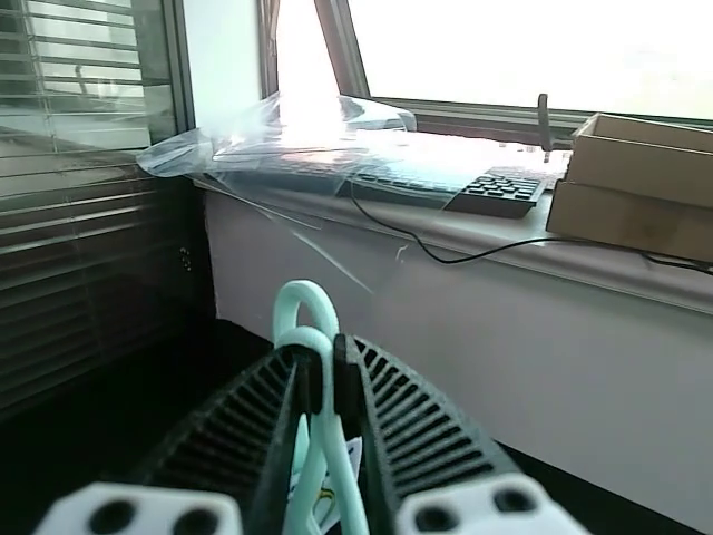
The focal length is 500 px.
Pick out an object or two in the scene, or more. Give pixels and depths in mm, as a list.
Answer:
- keyboard (446, 184): 578 mm
- white wall (535, 323): 525 mm

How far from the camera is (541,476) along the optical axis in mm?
566

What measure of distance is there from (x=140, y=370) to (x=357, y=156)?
0.454 meters

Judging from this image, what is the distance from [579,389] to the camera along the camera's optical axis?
1.715 feet

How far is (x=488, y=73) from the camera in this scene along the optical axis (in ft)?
2.842

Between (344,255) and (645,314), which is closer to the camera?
(645,314)

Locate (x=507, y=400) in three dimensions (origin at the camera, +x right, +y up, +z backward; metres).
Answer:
(0.177, -0.162, -0.584)

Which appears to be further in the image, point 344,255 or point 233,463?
point 344,255

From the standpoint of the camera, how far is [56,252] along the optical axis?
0.669m

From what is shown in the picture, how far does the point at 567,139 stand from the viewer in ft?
2.609

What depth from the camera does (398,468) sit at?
3.39 inches

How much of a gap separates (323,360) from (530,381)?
0.482 metres

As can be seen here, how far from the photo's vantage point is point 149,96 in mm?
707

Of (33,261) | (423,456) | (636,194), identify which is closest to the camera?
(423,456)

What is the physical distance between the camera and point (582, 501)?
535 millimetres

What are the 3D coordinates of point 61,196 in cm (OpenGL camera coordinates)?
(-38.0, 8.3, -65.9)

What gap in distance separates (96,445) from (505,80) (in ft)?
2.669

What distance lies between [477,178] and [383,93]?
46.5cm
